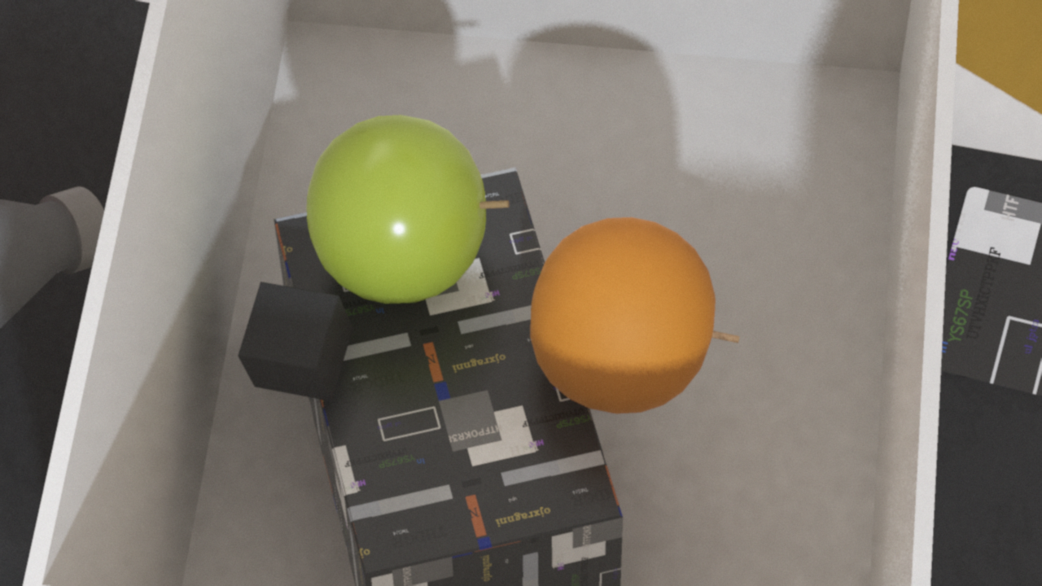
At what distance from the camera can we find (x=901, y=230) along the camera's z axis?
1150mm

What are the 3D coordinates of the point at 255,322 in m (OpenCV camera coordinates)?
(-0.093, 0.010, 1.104)

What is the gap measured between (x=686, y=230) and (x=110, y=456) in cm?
31.6

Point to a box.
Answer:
(460, 427)

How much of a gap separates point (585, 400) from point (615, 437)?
98 millimetres

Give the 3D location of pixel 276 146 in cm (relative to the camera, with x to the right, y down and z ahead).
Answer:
(-9.7, -5.8, 125.9)

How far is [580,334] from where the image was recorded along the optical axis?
42.24 inches

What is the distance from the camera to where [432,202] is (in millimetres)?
1092

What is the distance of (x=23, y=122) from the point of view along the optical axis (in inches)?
50.01

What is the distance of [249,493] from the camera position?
3.857 ft

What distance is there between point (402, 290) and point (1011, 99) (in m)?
0.301

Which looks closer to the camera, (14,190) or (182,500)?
(182,500)

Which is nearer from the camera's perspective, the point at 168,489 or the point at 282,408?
the point at 168,489

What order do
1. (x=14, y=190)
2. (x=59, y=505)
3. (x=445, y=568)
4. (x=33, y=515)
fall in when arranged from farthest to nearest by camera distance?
(x=14, y=190)
(x=33, y=515)
(x=445, y=568)
(x=59, y=505)

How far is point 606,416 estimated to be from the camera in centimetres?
119.2

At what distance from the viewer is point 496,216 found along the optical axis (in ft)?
3.806

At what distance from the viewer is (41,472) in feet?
3.887

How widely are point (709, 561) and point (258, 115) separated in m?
0.252
